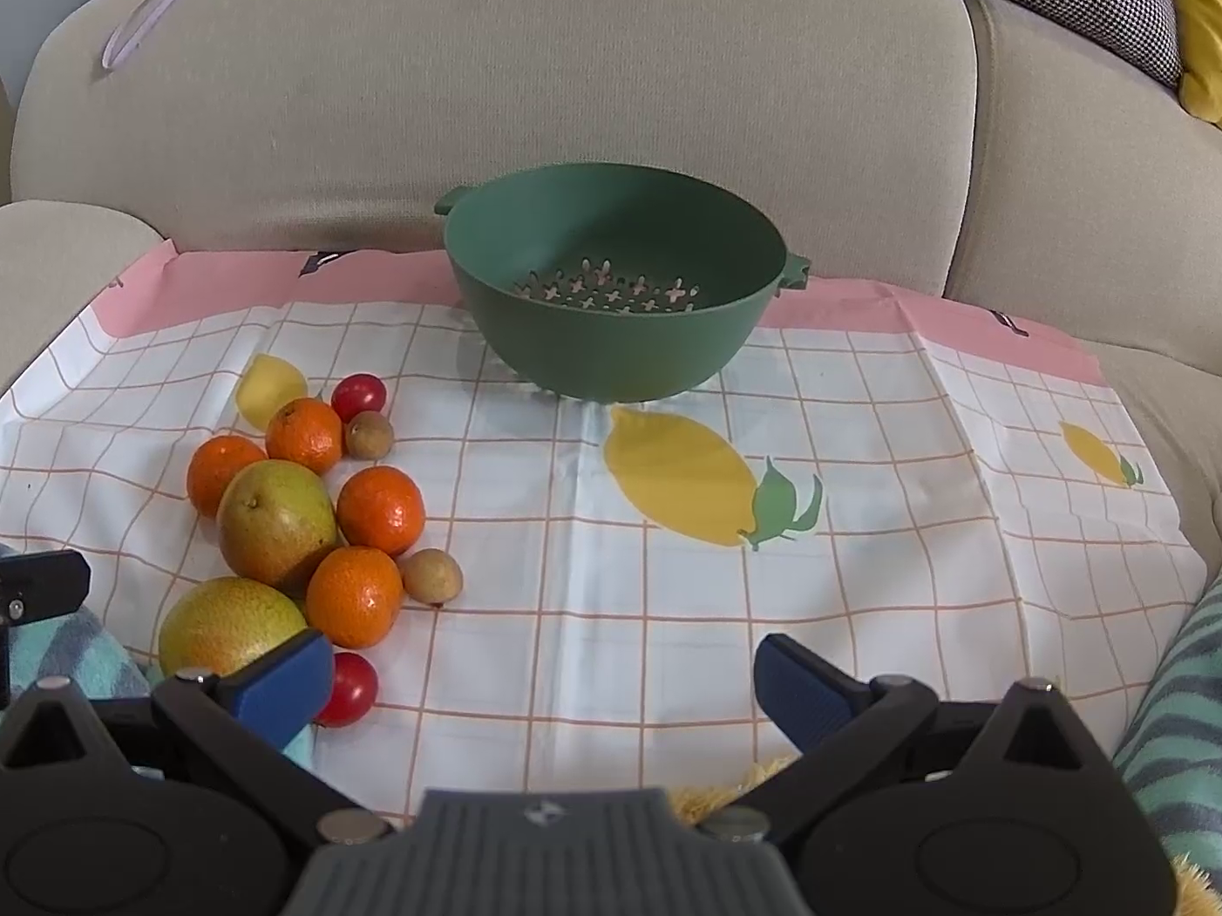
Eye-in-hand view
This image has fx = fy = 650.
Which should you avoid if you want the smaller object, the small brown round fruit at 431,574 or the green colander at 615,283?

the green colander

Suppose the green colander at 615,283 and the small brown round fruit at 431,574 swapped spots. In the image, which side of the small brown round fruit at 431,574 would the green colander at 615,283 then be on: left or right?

left

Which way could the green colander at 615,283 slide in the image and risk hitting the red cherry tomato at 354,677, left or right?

left

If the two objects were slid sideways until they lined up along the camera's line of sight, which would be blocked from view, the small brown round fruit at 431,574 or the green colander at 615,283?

the green colander

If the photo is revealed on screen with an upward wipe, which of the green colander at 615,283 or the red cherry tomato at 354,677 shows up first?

the red cherry tomato

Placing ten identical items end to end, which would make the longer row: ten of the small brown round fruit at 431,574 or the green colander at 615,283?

the green colander

